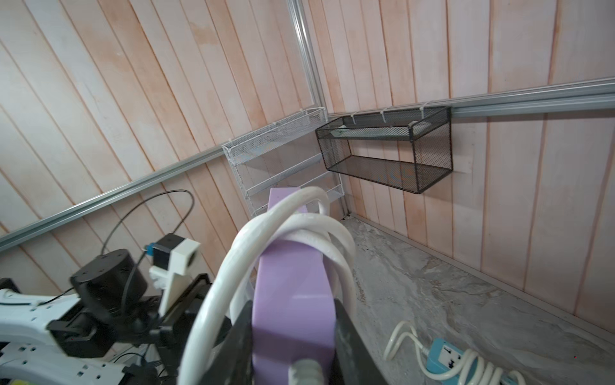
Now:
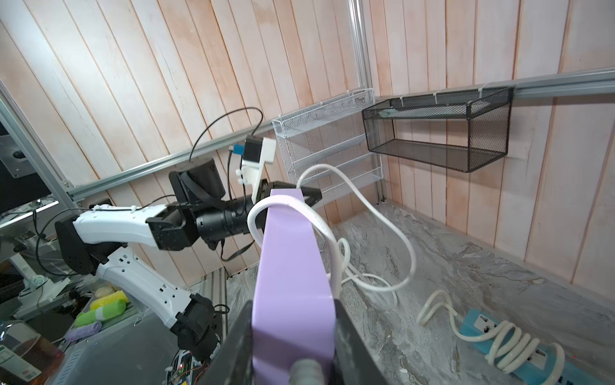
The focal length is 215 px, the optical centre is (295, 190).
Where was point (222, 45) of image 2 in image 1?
[157, 69]
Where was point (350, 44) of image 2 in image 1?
[299, 62]
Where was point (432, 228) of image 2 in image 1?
[395, 243]
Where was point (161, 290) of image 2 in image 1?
[81, 373]
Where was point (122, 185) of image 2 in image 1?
[41, 236]
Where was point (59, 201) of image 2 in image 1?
out of view
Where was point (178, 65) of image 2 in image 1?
[105, 93]
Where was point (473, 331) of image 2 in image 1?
[438, 367]
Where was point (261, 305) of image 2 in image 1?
moved
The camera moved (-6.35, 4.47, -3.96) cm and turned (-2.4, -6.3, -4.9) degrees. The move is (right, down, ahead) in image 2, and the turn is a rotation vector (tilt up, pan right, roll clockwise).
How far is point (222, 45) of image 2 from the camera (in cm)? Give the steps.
Match in image 1: (157, 69)
Lens distortion: small, but non-square pixels can throw off triangulation
Depth by eye ≈ 66.0 cm
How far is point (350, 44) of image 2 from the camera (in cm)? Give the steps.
Match in image 1: (299, 62)
Lens distortion: small, but non-square pixels can throw off triangulation
Depth by eye ≈ 78.5 cm
